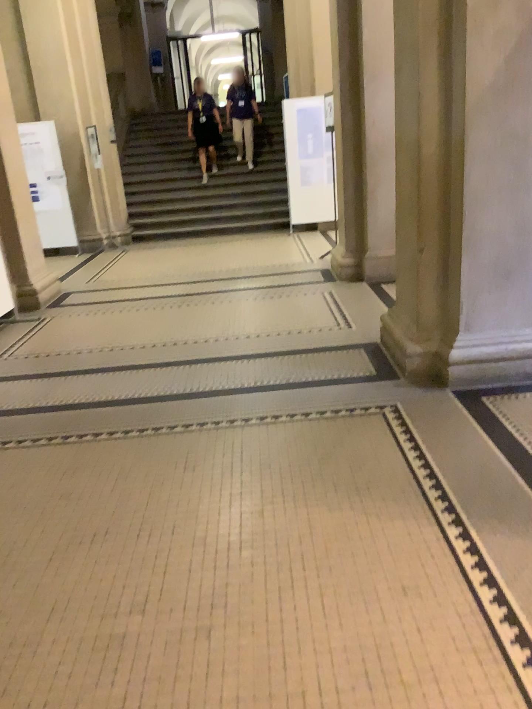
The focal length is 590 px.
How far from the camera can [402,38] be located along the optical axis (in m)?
3.10

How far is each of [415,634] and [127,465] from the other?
1.57 metres

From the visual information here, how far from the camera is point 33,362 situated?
4.31 m

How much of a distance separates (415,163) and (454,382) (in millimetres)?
1253

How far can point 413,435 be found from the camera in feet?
9.28

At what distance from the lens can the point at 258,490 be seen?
2504mm

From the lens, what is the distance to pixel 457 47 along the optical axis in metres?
2.90

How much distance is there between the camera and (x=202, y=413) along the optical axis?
3.26 meters

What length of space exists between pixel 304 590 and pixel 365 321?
297 cm

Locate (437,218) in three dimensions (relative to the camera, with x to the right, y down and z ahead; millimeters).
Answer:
(960, -710, 3289)

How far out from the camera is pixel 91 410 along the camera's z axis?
11.3 ft

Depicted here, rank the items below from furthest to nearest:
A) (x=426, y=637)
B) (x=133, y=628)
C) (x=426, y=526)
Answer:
(x=426, y=526) > (x=133, y=628) > (x=426, y=637)

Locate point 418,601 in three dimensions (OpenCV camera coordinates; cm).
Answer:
(47, 79, 183)

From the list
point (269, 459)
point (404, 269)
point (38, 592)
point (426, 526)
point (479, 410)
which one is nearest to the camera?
point (38, 592)

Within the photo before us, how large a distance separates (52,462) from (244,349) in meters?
1.67

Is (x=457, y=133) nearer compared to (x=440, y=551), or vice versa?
(x=440, y=551)

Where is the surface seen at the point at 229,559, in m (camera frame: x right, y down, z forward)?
(-0.12, 0.75, 2.10)

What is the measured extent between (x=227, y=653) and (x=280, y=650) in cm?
15

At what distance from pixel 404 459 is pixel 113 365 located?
226 centimetres

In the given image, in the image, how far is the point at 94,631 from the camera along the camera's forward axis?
72.3 inches

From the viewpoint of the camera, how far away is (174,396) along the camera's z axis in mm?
3508

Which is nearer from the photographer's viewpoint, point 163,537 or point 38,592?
point 38,592

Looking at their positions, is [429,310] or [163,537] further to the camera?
[429,310]
